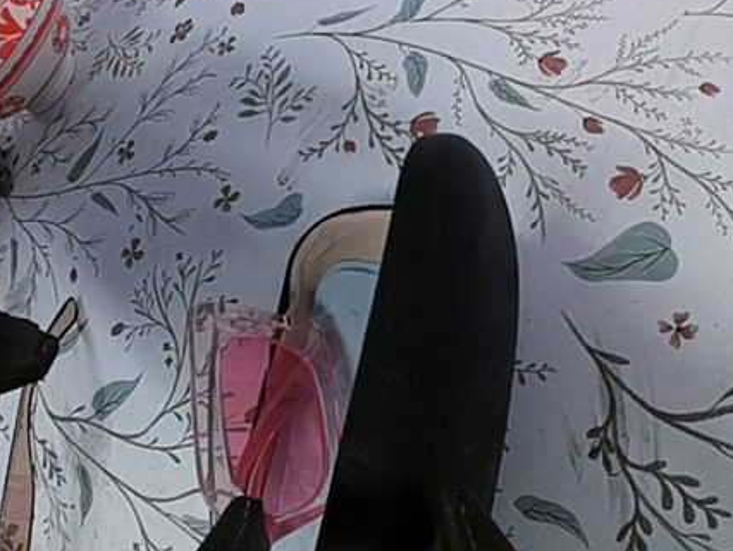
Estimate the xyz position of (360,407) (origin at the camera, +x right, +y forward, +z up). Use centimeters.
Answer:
(-0.1, 9.8, -2.2)

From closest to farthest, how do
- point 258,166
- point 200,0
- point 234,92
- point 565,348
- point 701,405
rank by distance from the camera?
point 701,405 → point 565,348 → point 258,166 → point 234,92 → point 200,0

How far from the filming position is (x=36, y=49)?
0.924 ft

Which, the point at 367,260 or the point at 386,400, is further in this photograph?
the point at 367,260

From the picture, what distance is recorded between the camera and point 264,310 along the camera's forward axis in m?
0.213

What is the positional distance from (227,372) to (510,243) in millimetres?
116

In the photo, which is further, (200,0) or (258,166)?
(200,0)

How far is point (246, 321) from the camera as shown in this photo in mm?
213

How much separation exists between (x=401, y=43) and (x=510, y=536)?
0.616ft

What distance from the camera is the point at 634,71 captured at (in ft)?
0.599

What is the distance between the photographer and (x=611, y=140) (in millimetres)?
179

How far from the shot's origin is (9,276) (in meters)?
0.292

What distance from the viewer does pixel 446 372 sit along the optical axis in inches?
4.05

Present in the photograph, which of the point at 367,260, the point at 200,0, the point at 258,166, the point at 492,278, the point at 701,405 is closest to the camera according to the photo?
the point at 492,278

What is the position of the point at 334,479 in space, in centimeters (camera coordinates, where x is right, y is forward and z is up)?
(-0.5, 9.5, -3.4)

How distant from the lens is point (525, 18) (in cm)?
20.8

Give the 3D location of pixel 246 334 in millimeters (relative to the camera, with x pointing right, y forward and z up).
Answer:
(-43, 207, -22)

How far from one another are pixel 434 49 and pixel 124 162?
16.5 centimetres

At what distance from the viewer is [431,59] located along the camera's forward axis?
0.721 ft

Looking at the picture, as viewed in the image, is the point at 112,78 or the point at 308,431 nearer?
the point at 308,431

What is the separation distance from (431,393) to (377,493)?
20mm

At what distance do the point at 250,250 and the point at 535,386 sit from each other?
11.9 centimetres

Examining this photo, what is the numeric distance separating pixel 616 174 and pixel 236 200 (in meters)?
0.148
